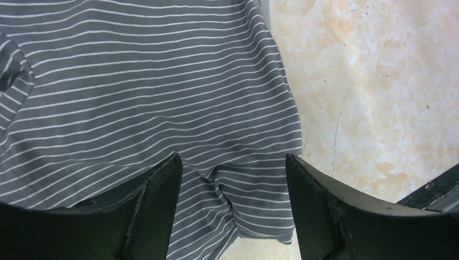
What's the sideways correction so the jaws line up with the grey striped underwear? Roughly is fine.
Left: 72 mm.
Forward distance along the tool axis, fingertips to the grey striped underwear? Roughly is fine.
66 mm.
